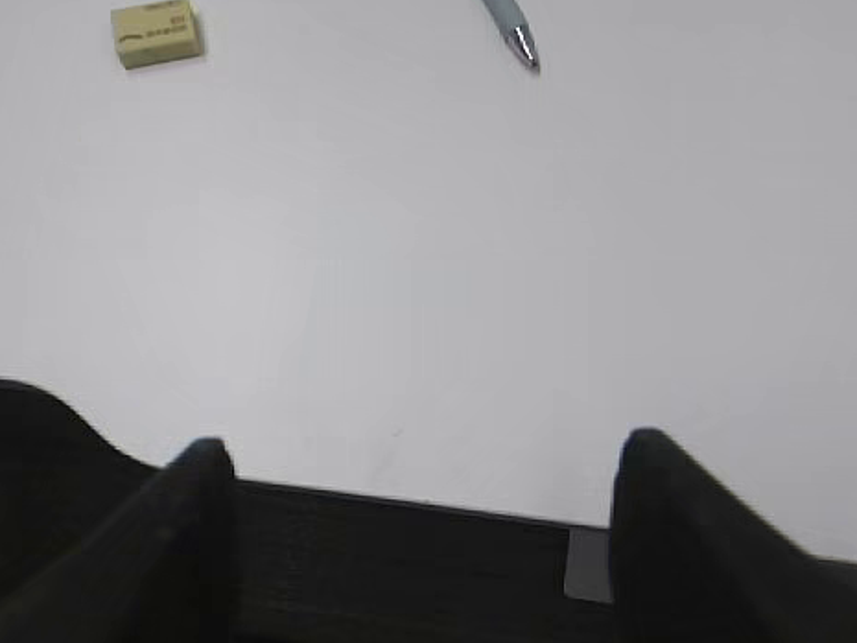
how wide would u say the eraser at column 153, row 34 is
Width-wise, the eraser at column 153, row 34 comes in at 33 millimetres.
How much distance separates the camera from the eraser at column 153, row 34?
The eraser at column 153, row 34 sits 362 millimetres from the camera.
